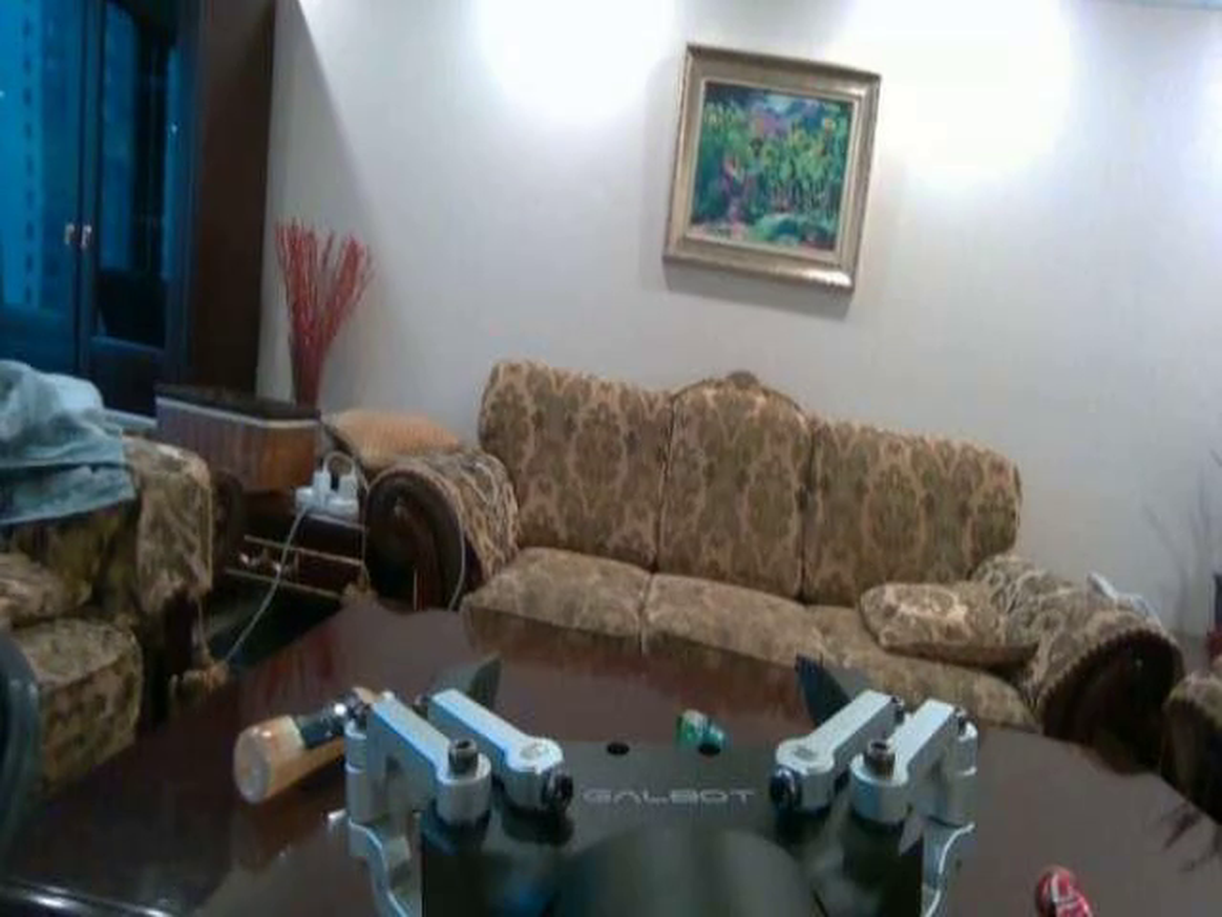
**Question:** depth of the framed painting seen at [774, 148]
**Answer:** 2.56 m or so.

**Question:** how wide the framed painting seen at [774, 148] is?
**Answer:** My estimate is 0.78 m.

